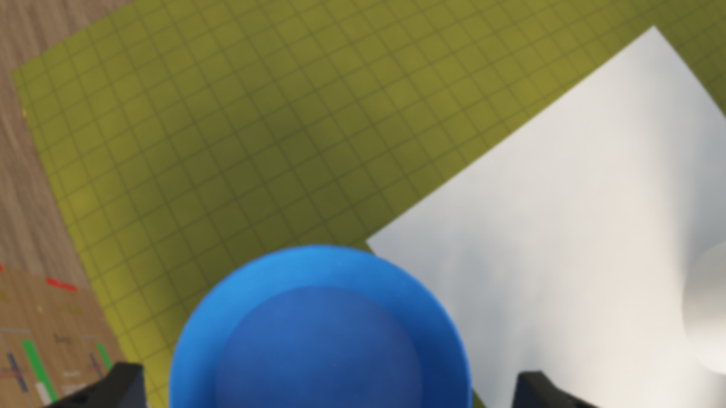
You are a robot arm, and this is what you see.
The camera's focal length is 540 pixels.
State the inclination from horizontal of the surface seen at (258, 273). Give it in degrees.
Around 81 degrees.
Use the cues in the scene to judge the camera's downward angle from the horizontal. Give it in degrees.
Around 74 degrees.
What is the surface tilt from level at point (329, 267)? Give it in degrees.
Around 76 degrees.
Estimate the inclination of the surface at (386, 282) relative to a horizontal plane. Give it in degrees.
Around 78 degrees.
